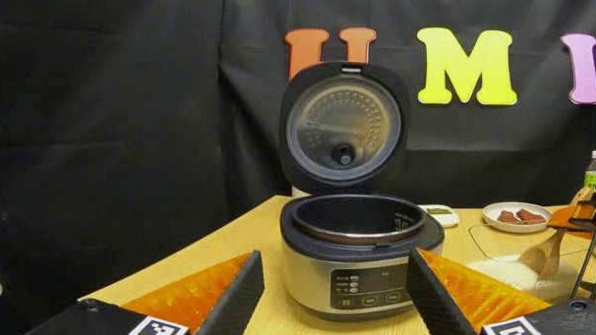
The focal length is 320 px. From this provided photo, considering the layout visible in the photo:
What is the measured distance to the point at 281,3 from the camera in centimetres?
94.8

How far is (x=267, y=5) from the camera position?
96.0 centimetres

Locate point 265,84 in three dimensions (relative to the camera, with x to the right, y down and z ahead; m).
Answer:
(-0.114, -0.306, 1.006)

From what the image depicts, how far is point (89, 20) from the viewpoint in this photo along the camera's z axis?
2.007 ft

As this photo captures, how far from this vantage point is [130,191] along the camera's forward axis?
839 millimetres

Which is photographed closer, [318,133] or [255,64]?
[318,133]

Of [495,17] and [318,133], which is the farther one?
[495,17]

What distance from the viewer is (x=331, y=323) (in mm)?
366

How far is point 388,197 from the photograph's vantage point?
484mm

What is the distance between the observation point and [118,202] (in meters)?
0.809

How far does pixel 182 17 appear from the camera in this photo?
860 mm

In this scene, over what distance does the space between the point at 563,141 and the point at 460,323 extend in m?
1.038

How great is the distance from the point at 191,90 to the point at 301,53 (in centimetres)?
38.9

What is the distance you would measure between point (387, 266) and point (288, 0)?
99.7cm

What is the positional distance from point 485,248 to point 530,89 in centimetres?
61.5

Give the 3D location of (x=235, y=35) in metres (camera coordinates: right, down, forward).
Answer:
(-0.232, -0.508, 0.992)

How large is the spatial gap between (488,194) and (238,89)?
0.910 m

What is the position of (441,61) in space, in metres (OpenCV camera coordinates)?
(0.435, -0.363, 0.836)

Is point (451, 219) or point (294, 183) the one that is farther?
point (451, 219)

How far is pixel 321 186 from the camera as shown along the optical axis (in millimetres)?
513

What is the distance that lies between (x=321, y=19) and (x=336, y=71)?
0.617 metres
